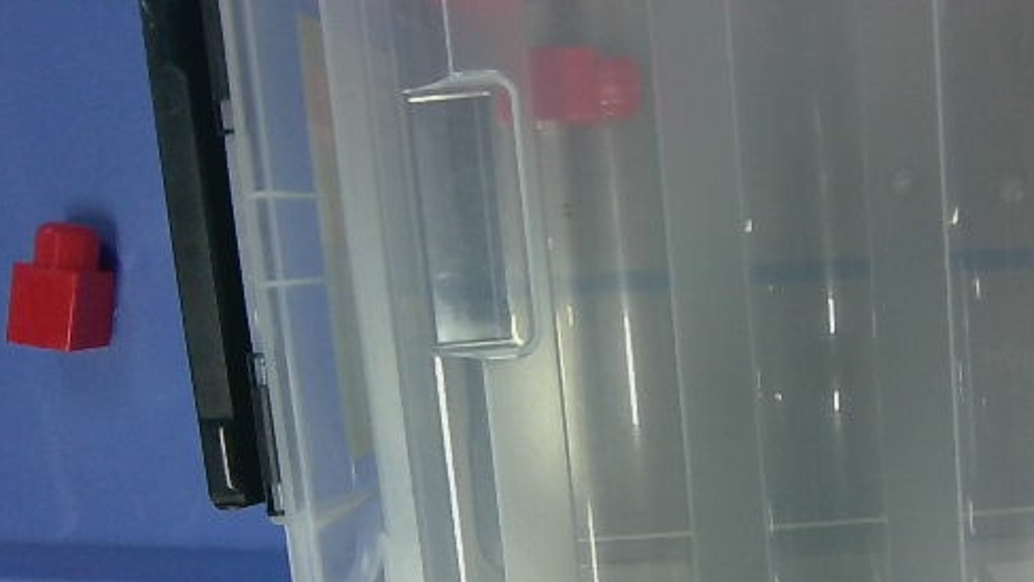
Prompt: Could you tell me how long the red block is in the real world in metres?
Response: 0.061 m

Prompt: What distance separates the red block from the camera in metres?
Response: 0.450 m

